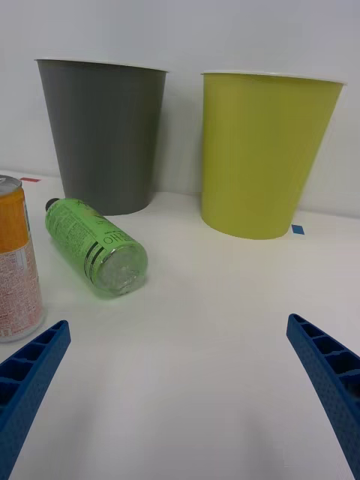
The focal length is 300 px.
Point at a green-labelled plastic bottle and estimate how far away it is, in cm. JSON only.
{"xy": [94, 247], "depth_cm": 29.6}
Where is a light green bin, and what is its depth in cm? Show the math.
Location: (262, 154)
Edge pixels: (262, 239), (273, 75)
Apparent span = √((273 − 262)² + (239 − 75)²) = 164 px
Actual span ≈ 23.1 cm
Depth = focal length × actual span ÷ apparent span = 300 × 23.1 ÷ 164 = 42.3 cm
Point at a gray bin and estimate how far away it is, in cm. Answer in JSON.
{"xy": [104, 135], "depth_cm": 44.0}
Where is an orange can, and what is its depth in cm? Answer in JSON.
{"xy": [15, 258], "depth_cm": 22.1}
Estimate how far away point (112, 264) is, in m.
0.292
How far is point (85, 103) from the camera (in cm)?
41.3
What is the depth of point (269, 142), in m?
0.390
